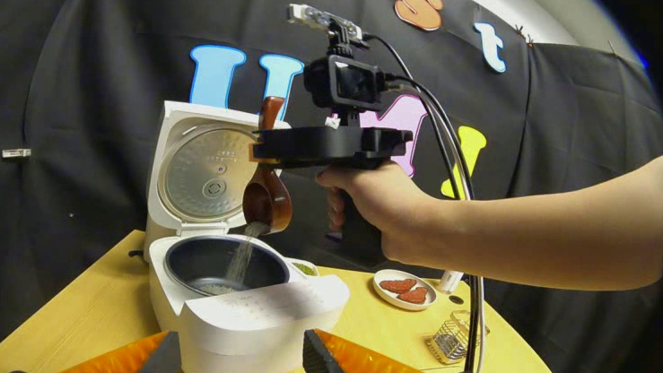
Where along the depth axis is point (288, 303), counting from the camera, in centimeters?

30.3 centimeters

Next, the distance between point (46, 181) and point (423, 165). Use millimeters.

1186 millimeters

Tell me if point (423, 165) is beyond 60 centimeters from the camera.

yes

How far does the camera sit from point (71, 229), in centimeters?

59.4 centimeters

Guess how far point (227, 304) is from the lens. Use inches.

10.4 inches

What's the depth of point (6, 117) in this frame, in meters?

0.362 meters

